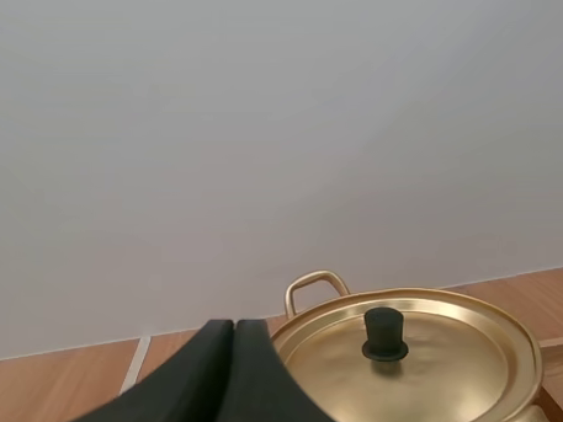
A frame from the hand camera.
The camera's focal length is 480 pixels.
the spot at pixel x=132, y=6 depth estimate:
45 cm
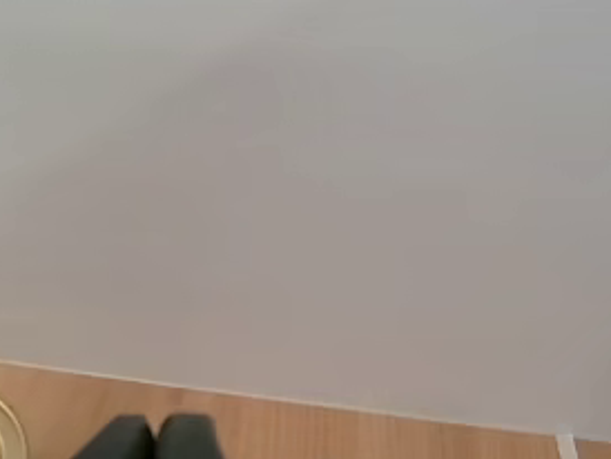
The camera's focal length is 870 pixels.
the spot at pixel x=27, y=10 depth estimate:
51 cm
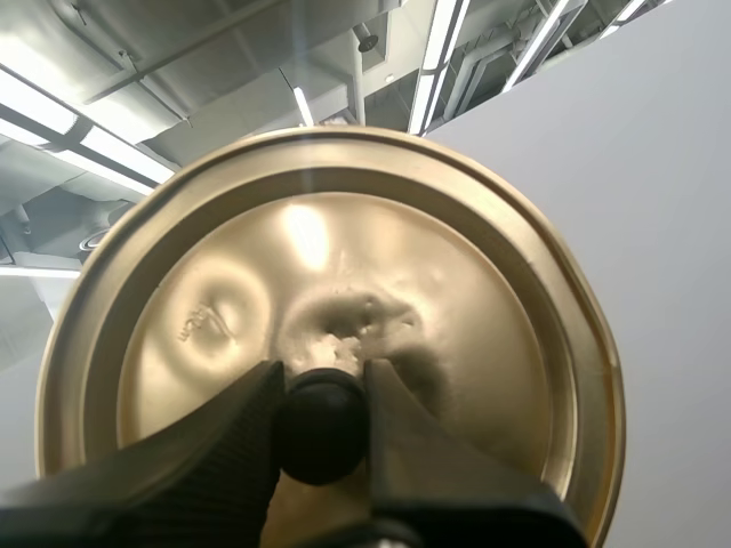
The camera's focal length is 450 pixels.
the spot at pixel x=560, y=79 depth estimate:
40 cm
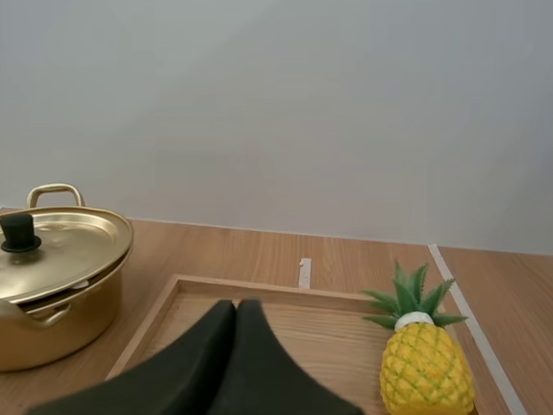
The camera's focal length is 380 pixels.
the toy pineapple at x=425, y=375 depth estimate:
23 cm
